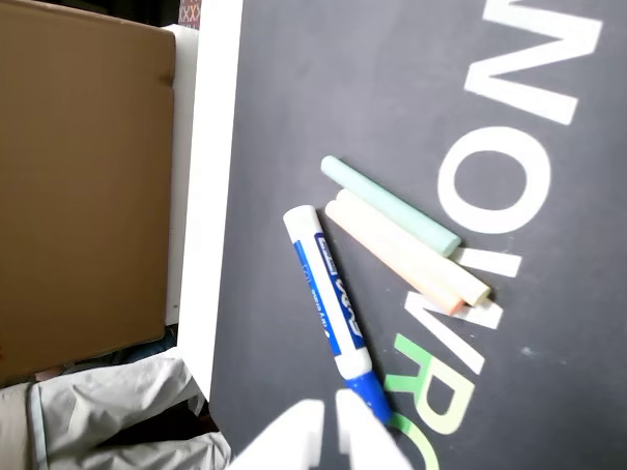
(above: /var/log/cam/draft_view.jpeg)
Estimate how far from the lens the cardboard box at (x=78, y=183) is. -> around 39.7cm
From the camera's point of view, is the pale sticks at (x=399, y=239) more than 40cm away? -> no
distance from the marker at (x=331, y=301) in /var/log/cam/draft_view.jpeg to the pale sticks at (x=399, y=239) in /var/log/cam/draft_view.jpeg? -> around 5.1cm
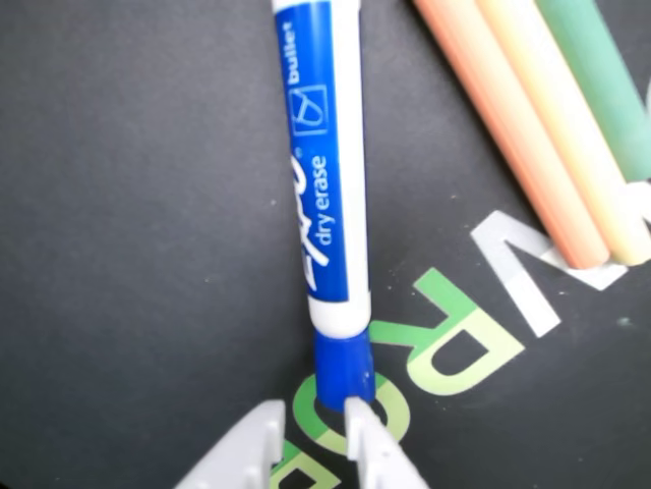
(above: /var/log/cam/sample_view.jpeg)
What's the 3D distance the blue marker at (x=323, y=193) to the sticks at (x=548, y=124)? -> around 5.2cm
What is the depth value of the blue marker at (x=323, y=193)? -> around 7.8cm
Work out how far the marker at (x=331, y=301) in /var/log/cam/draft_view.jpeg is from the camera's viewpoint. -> around 18.3cm
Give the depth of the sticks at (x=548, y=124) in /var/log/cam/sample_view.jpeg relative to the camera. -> around 7.8cm
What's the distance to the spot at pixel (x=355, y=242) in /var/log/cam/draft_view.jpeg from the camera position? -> around 18.7cm
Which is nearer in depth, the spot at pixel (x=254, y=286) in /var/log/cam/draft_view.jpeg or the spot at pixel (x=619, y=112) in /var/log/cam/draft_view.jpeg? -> the spot at pixel (x=619, y=112) in /var/log/cam/draft_view.jpeg
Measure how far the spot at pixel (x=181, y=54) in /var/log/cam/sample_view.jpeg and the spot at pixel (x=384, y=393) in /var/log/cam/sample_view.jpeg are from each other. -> around 11.5cm
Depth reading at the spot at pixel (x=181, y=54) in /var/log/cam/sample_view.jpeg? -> around 8.7cm
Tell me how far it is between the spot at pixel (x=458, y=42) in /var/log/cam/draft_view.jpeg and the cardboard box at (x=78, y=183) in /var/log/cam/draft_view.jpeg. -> around 40.6cm
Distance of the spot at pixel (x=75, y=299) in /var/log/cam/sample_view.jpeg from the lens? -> around 11.5cm
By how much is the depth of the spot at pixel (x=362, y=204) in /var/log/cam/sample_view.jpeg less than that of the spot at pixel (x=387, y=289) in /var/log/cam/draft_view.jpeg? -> 9.1cm
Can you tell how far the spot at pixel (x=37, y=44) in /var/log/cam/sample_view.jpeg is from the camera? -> around 8.9cm
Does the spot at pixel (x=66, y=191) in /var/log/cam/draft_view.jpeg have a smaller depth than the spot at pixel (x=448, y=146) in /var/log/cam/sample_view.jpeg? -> no
